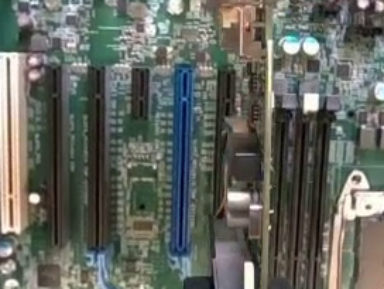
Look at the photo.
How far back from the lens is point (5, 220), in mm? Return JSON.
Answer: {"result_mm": 264}
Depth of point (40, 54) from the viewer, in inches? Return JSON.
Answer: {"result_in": 10}
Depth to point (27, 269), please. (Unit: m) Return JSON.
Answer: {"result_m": 0.28}
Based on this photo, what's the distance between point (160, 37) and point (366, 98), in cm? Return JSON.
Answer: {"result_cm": 11}
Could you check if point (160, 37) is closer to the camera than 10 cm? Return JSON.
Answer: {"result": false}
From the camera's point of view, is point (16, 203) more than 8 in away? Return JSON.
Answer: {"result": true}
